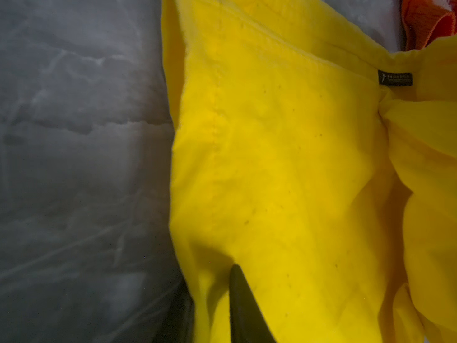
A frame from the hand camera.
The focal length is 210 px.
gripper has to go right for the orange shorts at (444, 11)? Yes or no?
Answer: Yes
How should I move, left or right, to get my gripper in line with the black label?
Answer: Right
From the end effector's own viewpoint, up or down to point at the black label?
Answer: Up
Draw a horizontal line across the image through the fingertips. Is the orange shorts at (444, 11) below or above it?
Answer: Above
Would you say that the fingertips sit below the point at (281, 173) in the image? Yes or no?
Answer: Yes
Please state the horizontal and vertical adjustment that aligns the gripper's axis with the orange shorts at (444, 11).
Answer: 26.6 cm to the right; 12.1 cm up
